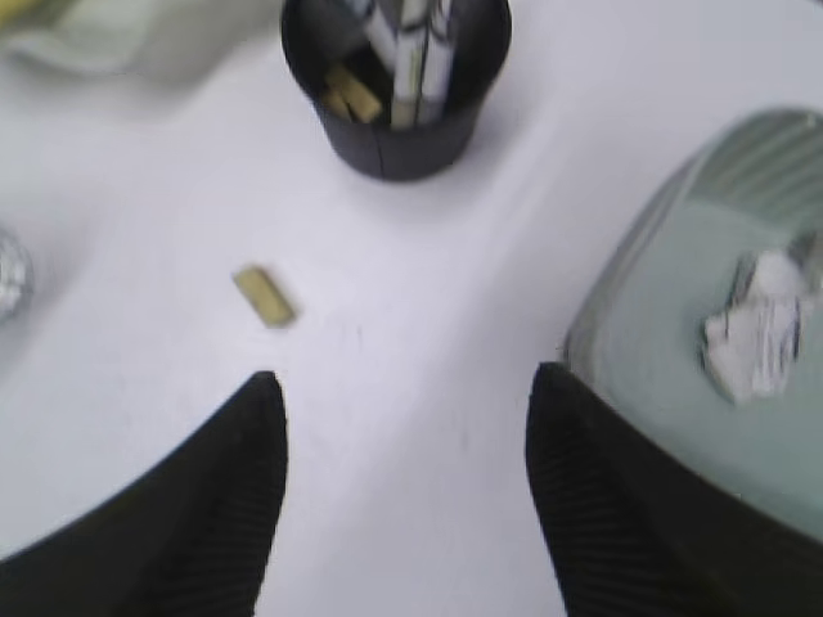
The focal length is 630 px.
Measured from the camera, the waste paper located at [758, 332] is 29.6 centimeters away.
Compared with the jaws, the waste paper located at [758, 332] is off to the right.
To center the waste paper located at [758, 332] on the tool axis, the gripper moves 16.5 centimeters right and 6.9 centimeters down.
